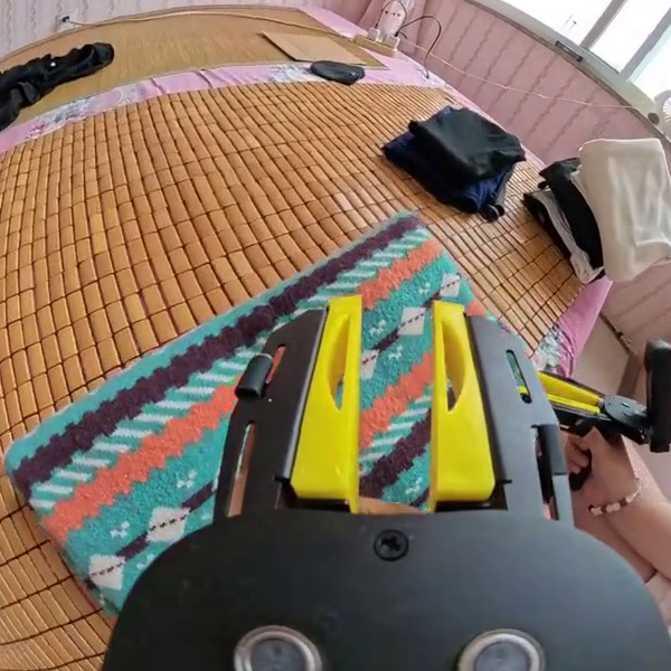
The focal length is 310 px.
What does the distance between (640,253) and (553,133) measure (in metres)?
1.006

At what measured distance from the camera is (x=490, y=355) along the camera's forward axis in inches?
3.48

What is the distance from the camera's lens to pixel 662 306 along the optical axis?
2.966 feet

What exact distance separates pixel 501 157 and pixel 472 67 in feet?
3.814

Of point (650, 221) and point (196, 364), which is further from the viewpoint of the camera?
point (650, 221)

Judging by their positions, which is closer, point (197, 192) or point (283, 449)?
point (283, 449)

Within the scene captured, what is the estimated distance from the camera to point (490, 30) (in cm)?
88.9

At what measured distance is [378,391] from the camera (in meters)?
0.288

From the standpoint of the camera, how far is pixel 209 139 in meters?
0.437

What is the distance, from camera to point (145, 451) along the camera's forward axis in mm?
207

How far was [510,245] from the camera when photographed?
0.485m

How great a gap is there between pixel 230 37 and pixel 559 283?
1.116 metres

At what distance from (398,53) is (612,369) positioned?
1648 millimetres

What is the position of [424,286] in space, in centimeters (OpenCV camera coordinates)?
(9.1, -5.0, 31.1)

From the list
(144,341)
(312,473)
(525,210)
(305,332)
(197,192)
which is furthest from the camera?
(525,210)

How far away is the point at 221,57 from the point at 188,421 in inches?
33.54

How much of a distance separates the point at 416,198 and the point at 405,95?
0.478 metres

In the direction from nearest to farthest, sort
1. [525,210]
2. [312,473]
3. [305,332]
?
1. [312,473]
2. [305,332]
3. [525,210]

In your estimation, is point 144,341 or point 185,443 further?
point 144,341

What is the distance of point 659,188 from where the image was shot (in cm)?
34.8

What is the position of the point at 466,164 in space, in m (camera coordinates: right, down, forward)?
(0.213, -0.287, 0.446)

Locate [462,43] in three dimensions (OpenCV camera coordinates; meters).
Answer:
(0.546, -1.431, 1.021)

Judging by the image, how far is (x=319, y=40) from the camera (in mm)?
766
